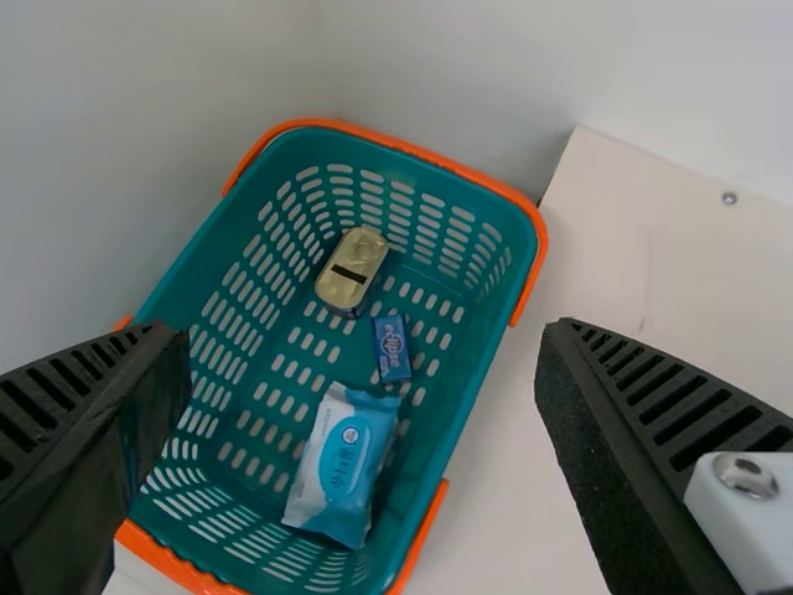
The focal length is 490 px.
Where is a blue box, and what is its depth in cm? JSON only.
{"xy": [390, 348], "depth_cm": 54.3}
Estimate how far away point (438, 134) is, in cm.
62.5
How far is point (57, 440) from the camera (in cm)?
7.5
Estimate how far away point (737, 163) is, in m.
0.47
